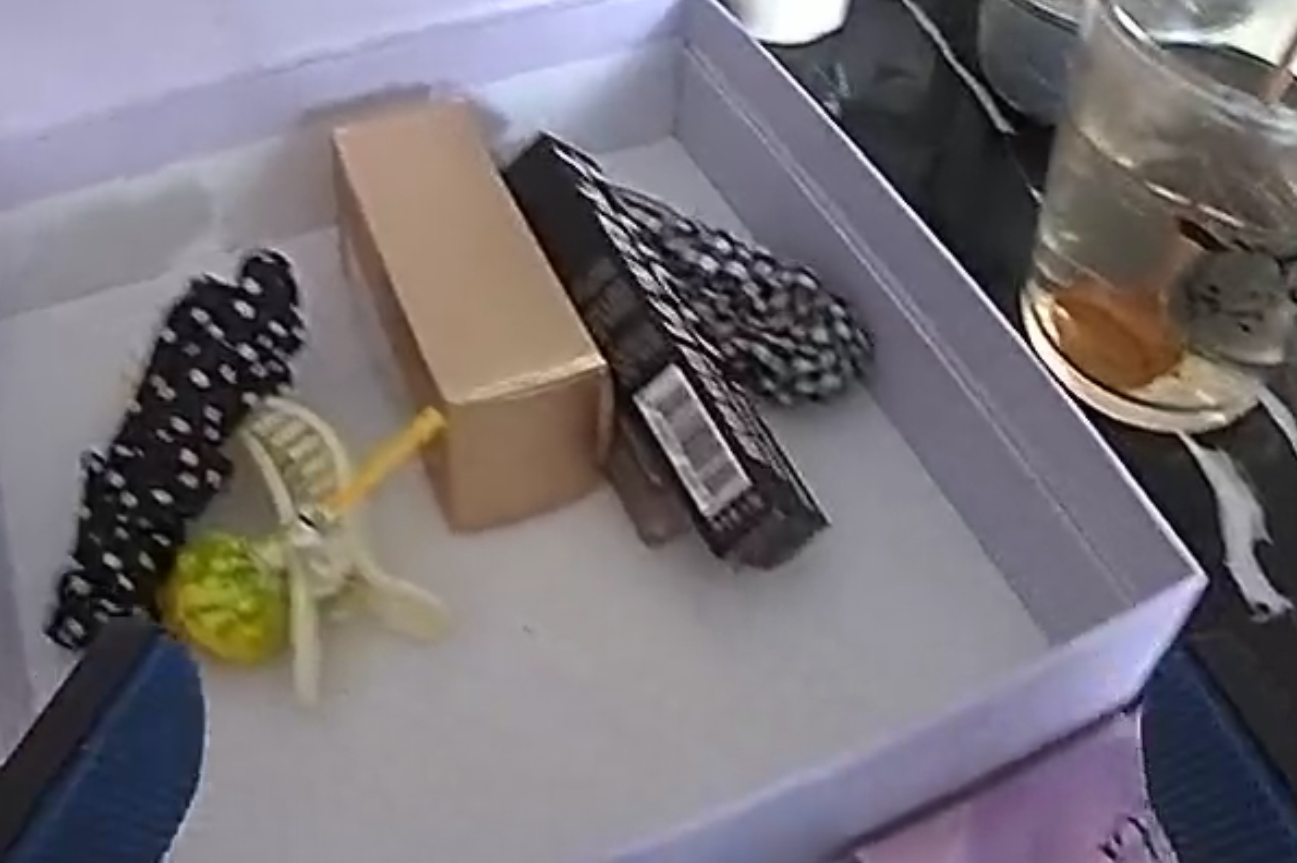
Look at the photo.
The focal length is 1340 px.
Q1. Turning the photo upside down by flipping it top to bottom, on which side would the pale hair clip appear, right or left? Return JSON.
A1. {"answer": "left"}

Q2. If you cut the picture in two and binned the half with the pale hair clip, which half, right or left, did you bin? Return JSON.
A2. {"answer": "left"}

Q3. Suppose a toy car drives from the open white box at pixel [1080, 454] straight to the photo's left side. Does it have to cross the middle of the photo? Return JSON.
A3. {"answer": "yes"}

